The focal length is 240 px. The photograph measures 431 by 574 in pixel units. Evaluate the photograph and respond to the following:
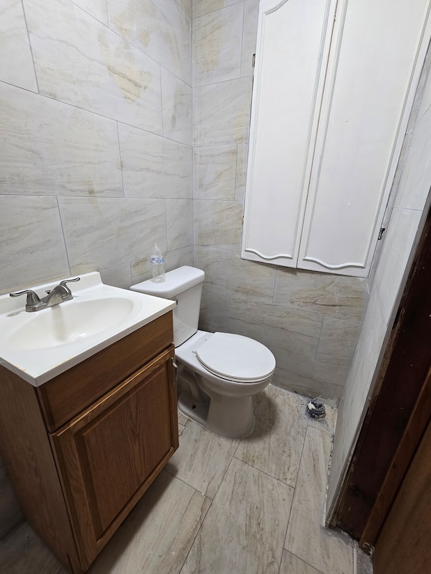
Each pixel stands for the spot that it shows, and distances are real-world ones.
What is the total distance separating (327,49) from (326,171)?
0.48 metres

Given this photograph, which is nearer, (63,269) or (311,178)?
(63,269)

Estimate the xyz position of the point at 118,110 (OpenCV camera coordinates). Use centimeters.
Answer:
(-41, -74, 103)

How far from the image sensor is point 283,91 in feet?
3.85

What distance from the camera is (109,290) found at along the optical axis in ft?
3.39

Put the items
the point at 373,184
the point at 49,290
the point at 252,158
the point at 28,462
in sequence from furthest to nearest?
the point at 252,158, the point at 373,184, the point at 49,290, the point at 28,462

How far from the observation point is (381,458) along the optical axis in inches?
31.3

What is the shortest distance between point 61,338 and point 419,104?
5.33 feet

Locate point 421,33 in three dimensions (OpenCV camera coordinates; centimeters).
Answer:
(77, -95, 92)

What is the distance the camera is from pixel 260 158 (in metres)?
1.31

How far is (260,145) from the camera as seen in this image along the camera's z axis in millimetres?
1288

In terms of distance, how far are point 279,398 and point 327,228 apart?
1081 mm

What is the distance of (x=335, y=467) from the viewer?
106 centimetres

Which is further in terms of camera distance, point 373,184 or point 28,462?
point 373,184

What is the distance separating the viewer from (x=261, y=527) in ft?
3.13

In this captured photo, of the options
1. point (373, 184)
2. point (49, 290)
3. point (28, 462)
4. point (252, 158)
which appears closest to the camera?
point (28, 462)

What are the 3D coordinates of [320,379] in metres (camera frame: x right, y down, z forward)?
(0.65, 0.57, 1.51)

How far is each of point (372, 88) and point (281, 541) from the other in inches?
72.1

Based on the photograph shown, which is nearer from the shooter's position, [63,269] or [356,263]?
[63,269]

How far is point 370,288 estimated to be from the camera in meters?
1.23

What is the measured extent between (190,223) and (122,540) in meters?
1.52

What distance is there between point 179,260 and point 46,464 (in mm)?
1135

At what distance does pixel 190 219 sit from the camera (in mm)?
1573
